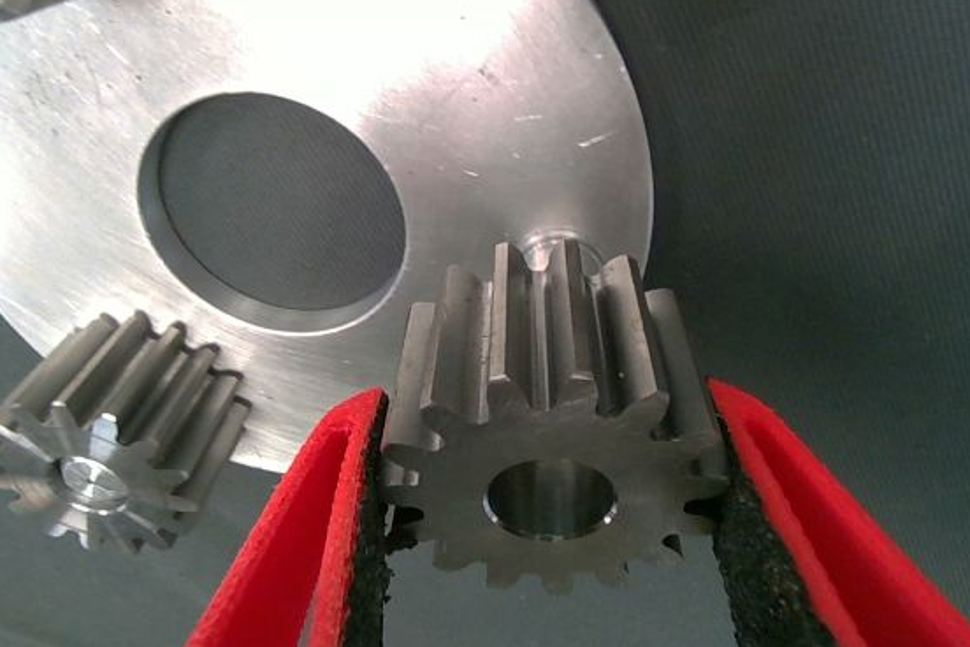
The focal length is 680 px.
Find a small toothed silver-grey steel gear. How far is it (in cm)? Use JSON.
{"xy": [113, 440], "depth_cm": 11.7}
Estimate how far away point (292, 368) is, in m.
0.14
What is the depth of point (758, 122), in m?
0.11
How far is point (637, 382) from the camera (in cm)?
7.5
